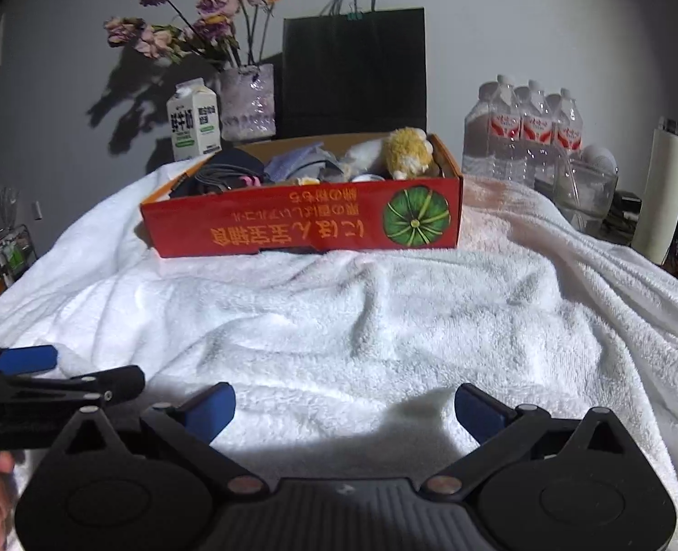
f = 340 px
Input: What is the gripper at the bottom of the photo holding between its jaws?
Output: Nothing
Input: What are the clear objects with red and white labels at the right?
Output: Plastic bottles
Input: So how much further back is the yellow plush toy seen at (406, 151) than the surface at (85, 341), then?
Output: About 0.143 meters
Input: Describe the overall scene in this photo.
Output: A surface draped in rumpled white fabric fills most of the view, with an open red box of assorted items sitting on it. Behind it are a vase of flowers, a carton, a dark rectangular bag and some clear bottles against a plain wall. Black gripper parts with blue pads are visible along the bottom and left edges.
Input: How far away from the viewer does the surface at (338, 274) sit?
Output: About 0.282 meters
